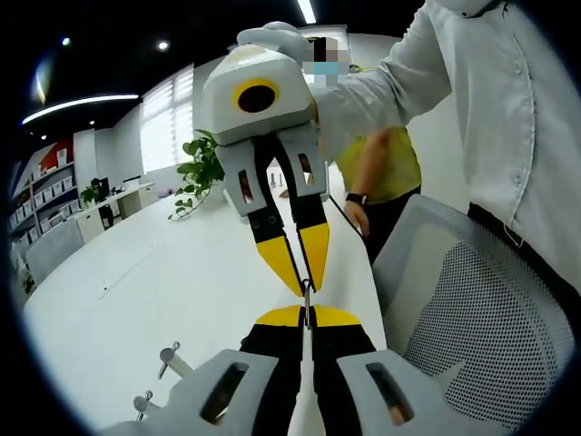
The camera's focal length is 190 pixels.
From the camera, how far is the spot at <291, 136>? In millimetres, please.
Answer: Roughly 139 millimetres.
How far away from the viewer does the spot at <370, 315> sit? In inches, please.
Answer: Somewhere near 9 inches.
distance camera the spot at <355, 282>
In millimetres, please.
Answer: The camera is 311 millimetres from the spot at <355, 282>.
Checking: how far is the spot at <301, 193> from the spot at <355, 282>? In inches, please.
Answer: The distance is about 9 inches.
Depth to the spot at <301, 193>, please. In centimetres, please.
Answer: The depth is 13 centimetres.
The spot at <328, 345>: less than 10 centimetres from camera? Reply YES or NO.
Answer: YES.
